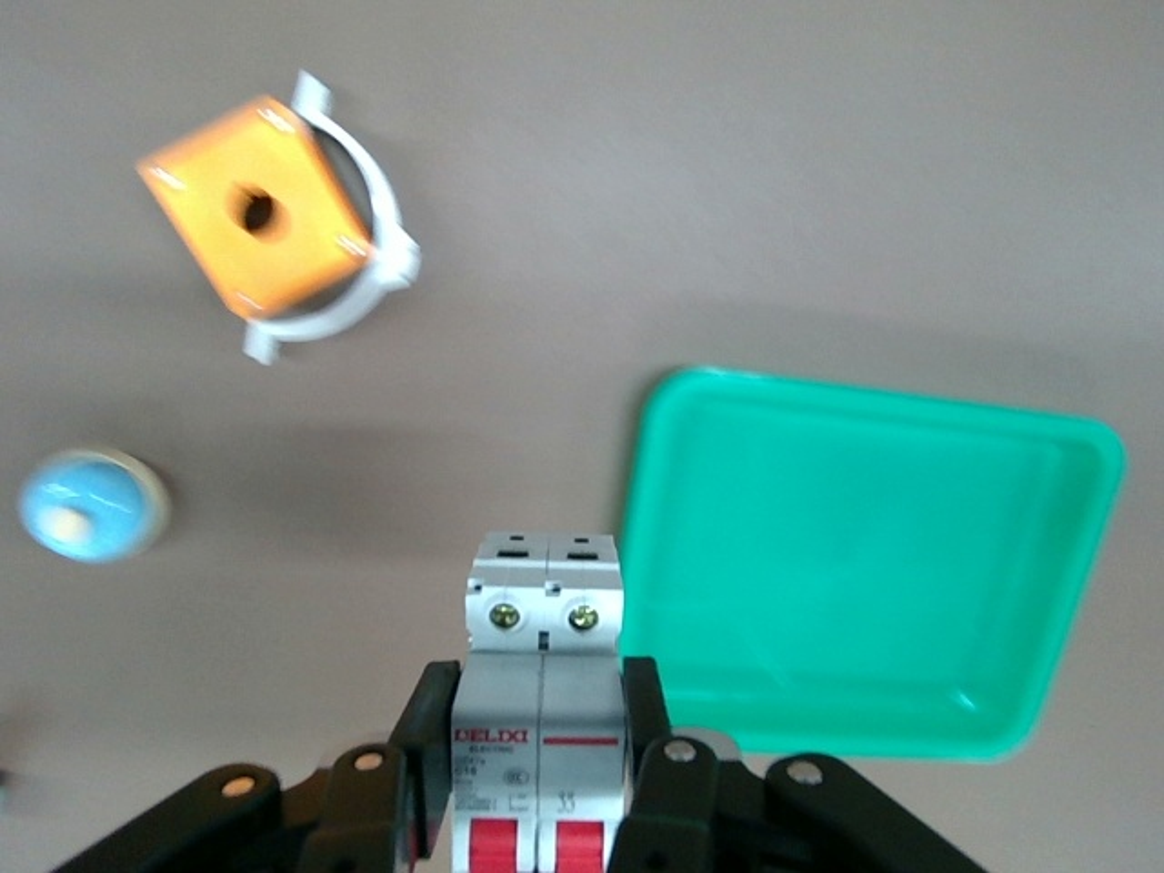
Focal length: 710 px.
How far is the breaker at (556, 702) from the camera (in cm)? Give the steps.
Actual span ≈ 3.4 cm
Endpoints: (455, 702), (622, 702)
Span in the image = 622 − 455 = 167 px
Distance = focal length × actual span / span in the image = 710 × 3.4 / 167 = 14.5 cm
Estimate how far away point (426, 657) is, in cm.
47.3
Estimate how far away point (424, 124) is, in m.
0.386
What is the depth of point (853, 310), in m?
0.444
